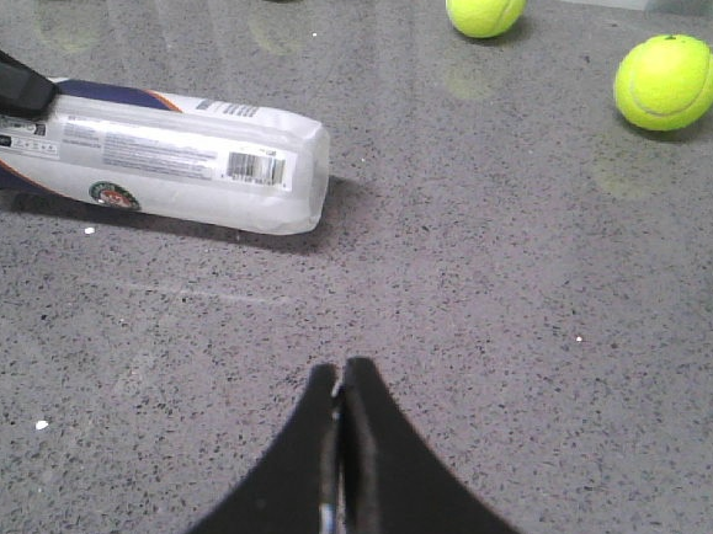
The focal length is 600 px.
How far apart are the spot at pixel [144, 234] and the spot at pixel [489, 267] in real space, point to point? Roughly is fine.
Roughly 21 cm
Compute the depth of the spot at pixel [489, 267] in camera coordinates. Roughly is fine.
Roughly 36 cm
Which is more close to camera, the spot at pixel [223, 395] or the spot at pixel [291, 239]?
The spot at pixel [223, 395]
